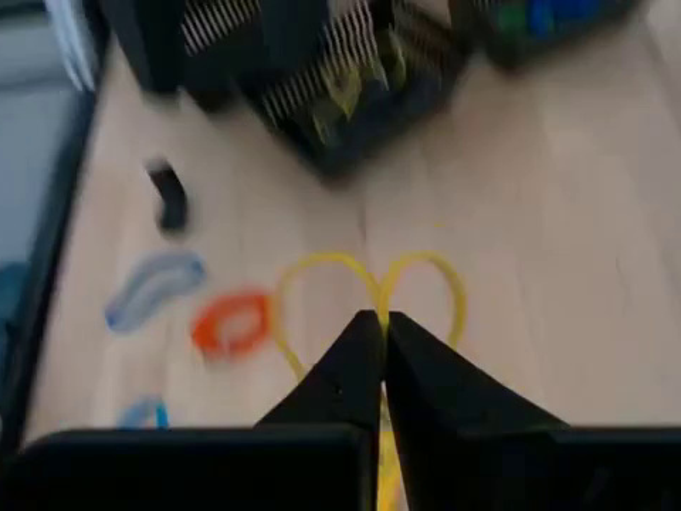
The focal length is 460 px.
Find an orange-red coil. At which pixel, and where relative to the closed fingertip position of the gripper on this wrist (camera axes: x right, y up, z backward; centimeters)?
(230, 320), offset (-8.5, -2.6, -20.4)

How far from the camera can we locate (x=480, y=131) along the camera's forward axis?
35.7cm

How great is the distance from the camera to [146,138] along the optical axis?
1.299 ft

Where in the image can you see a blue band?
[152, 288]

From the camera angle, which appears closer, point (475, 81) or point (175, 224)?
point (175, 224)

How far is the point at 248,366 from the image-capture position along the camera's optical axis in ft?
0.98

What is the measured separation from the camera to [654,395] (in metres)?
0.26

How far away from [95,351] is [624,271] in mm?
358

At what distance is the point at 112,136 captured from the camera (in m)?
0.40

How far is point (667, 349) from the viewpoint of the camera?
0.27 meters

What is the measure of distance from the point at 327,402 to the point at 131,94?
0.44 metres

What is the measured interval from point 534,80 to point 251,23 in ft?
0.86

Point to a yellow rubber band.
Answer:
[383,298]

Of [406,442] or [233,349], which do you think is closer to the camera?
[406,442]

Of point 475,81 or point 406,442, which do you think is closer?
point 406,442

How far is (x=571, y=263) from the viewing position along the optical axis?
11.95 inches

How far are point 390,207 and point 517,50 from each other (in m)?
0.15

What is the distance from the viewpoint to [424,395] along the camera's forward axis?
71mm

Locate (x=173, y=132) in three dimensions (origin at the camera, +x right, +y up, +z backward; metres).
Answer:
(-0.143, 0.105, -0.394)

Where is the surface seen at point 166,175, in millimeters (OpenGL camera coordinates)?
(-131, 61, -348)
